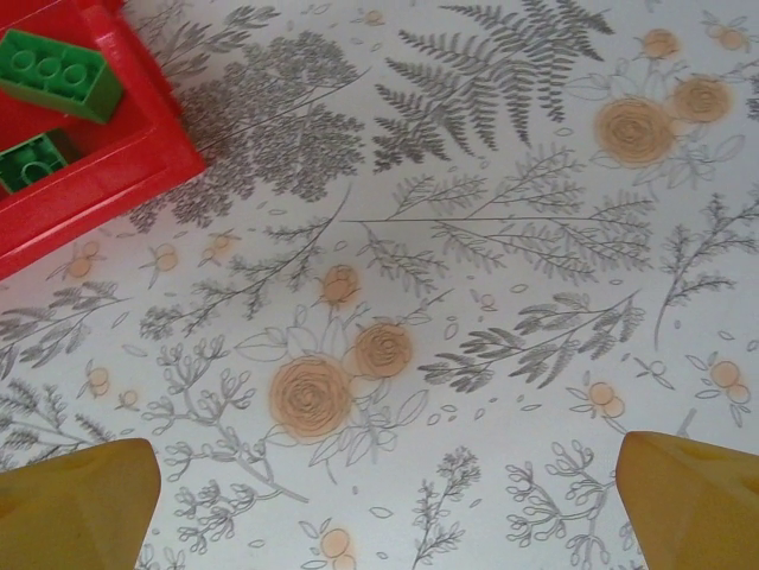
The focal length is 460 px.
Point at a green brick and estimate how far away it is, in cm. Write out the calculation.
Location: (51, 74)
Edge pixels: (50, 107), (68, 45)
Apparent span = sqrt((68 - 50)**2 + (107 - 45)**2) = 65 px
Real span ~ 3.5 cm
Depth = focal length * real span / apparent span = 460 * 3.5 / 65 = 24.8 cm
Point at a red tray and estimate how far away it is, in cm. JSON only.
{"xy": [140, 154], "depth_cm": 21.1}
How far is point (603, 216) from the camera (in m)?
0.23
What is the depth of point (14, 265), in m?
0.21
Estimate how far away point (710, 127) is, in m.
0.24
